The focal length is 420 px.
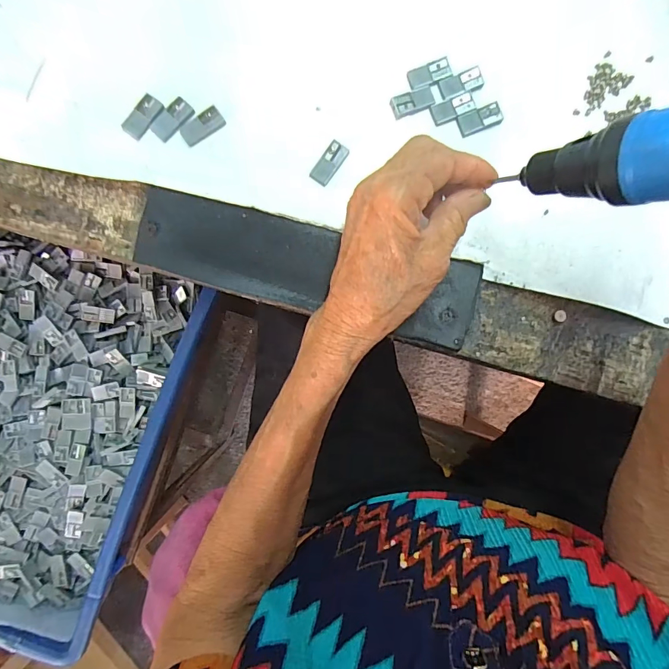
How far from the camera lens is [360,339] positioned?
0.216 meters

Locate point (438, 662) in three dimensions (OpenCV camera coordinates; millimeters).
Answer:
(50, 158, 200)

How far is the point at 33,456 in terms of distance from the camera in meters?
0.384

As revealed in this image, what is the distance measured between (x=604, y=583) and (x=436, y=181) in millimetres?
244

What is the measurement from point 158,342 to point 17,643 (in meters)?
0.297

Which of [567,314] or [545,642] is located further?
[567,314]

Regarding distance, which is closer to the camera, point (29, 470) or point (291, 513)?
point (291, 513)

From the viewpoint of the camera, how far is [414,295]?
0.211 m

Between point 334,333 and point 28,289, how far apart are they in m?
0.332

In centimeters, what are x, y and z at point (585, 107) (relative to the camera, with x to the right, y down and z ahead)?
(16.7, -15.1, 27.7)

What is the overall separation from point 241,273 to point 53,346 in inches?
9.55

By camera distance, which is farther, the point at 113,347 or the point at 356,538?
the point at 113,347

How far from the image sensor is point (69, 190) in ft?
0.875

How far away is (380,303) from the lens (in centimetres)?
20.6

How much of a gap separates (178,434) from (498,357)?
13.73 inches

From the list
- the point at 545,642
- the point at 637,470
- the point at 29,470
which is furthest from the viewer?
the point at 29,470

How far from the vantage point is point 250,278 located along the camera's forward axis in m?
0.256

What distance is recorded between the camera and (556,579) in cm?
22.9

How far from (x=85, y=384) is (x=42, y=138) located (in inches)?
8.44

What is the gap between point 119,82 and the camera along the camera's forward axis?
272mm

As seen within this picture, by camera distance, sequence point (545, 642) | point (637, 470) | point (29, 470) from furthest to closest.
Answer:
point (29, 470) → point (637, 470) → point (545, 642)

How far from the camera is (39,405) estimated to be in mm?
384

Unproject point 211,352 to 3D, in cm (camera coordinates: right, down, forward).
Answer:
(-14.3, 2.1, 48.1)
